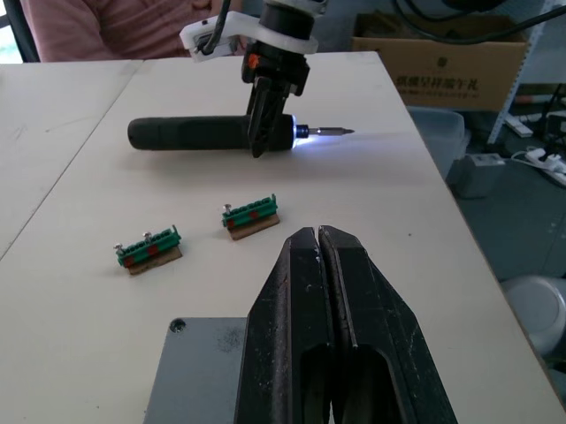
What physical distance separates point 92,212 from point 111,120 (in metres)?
0.179

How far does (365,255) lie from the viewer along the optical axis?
7.5cm

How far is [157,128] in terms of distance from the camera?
34.9 cm

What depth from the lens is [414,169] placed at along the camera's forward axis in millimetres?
362

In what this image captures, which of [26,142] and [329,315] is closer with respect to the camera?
[329,315]

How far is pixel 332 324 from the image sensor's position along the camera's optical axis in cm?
6.3

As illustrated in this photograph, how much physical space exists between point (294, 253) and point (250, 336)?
0.022 m

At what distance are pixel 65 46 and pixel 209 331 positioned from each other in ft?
3.031

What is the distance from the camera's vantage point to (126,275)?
27.0 centimetres

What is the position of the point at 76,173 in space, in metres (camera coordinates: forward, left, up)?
(0.370, 0.221, 0.039)

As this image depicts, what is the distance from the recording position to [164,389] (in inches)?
5.99

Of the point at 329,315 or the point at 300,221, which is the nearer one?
the point at 329,315

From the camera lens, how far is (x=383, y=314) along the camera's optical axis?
2.47 inches

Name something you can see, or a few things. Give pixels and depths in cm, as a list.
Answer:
- screwdriver (186, 133): 35.0 cm
- lid (199, 372): 15.6 cm

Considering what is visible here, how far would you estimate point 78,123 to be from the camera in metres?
0.451

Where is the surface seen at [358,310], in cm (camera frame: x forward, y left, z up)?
(6.2, -1.3, -1.8)

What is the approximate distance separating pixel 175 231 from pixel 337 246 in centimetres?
22.5

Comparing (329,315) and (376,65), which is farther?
(376,65)
